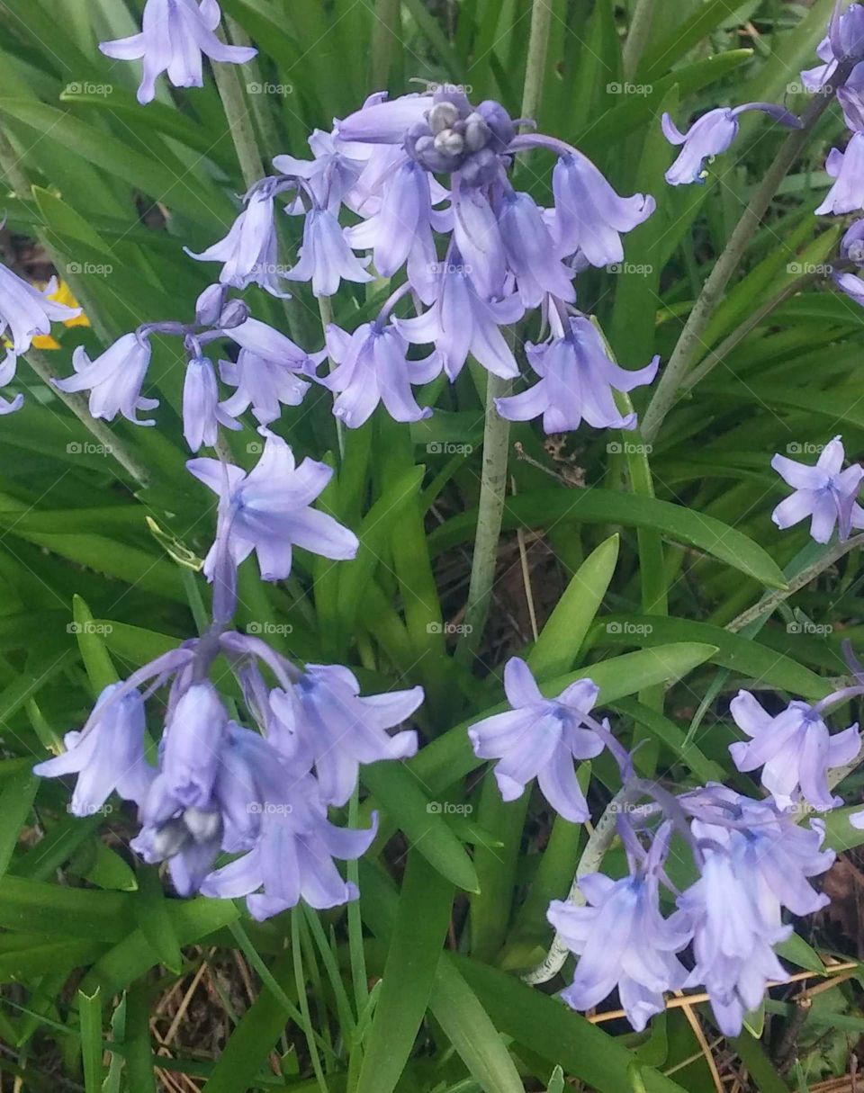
- Is the distance from the camera to the spot at pixel [184, 19] greater than the distance to the drooping flower near [624, 939]? Return a boolean.
- true
- Report the point-to-point distance between the drooping flower near [624, 939] and the spot at pixel [213, 733]. Roughly is fine.
- approx 0.06 metres
- What's the depth to the spot at pixel [170, 42]? Roughly is fine.
- Depth: 0.24 metres.
- Can you tell how far the spot at pixel [102, 759] is from the camera? Roughly is fine.
- That's 0.18 metres.
- Between the spot at pixel [170, 42] and the spot at pixel [102, 759], what's the distance? Roughly is fine.
- I get 0.13 metres.
- The spot at pixel [213, 733] is how far from the camera? Roughly is fine.
- Depth: 0.17 metres.
